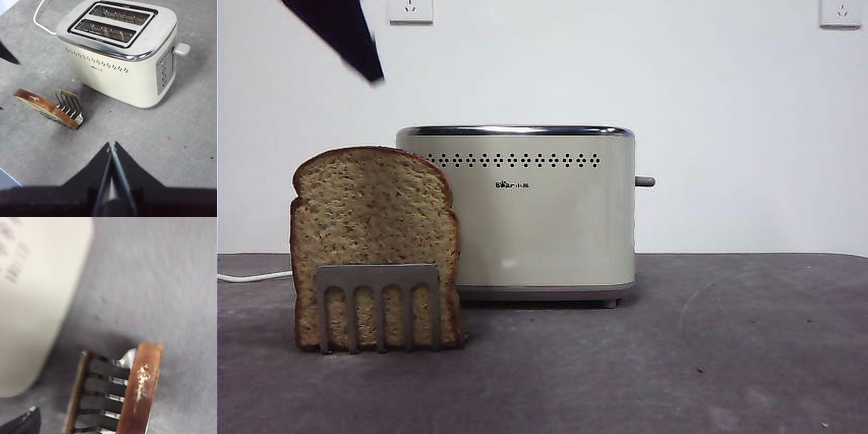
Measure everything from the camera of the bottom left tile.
If I wanted my jaws lined up with the rack at 93,393, how far would I slide sideways? In millimeters, please. No need to be exact.
=> Looks like 48 mm to the left.
tcp to the rack at 93,393 along the approach axis, how far
In millimeters, please. No need to be exact.
=> I'd say 157 mm.
